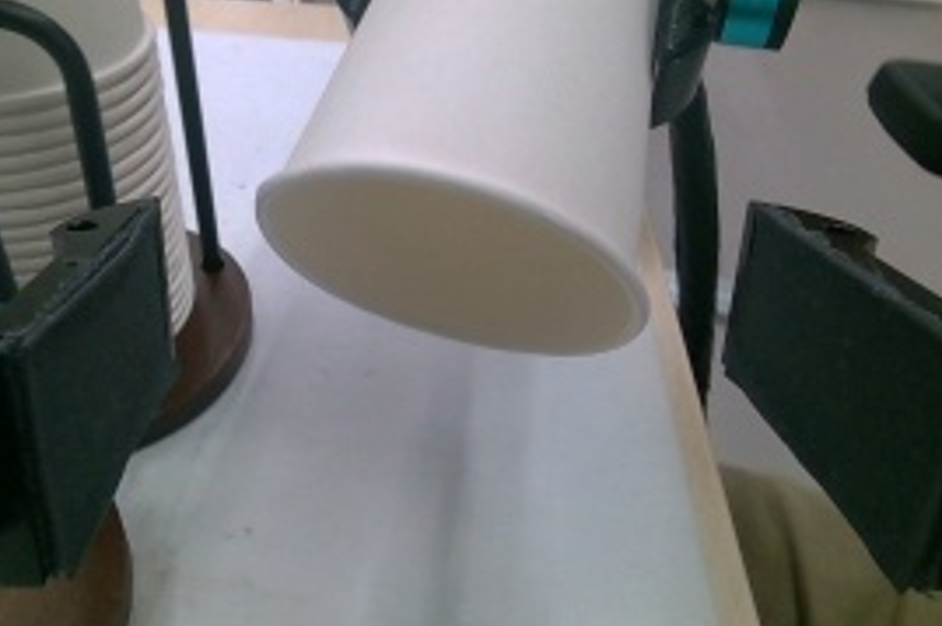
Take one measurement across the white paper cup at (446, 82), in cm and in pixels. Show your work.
Physical size ≈ 5.4 cm
Edges: (332, 77), (647, 91)
Size in the image = sqrt((647 - 332)^2 + (91 - 77)^2) = 315 px
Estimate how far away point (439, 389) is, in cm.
24.7
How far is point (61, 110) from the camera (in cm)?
17.9
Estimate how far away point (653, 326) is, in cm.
27.5
